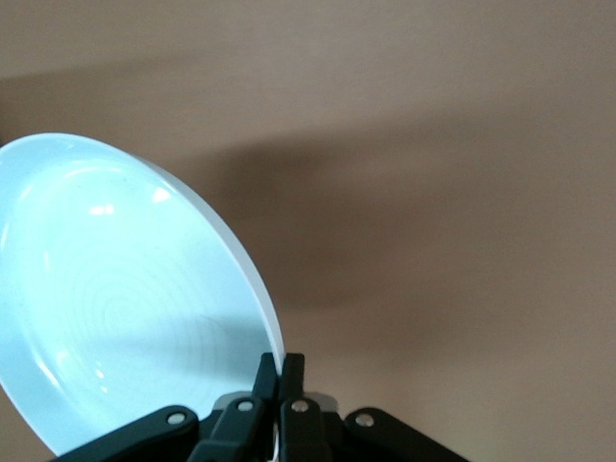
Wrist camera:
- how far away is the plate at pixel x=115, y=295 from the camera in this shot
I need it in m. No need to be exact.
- The plate at pixel x=115, y=295 lies at roughly 0.18 m from the camera.
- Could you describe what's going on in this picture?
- A black two-fingered gripper reaches in from the bottom of the view, with its tips closed on the rim of a shiny, round, pale bluish-white dish. The dish is tilted so its inside faces the camera, and soft shadows fall across a plain tan-brown surface behind it.
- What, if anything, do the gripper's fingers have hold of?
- The rim of a pale, shiny dish
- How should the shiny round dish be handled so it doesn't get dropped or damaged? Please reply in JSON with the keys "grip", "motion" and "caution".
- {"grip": "pinch the rim firmly but gently", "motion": "move slowly and lower it level before letting go", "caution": "its surface looks smooth, so it may slip or swing if jerked"}
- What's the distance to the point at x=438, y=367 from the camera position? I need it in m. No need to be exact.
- The point at x=438, y=367 appears at a camera distance of 0.49 m.
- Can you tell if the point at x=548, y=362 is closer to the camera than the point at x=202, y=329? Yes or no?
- no
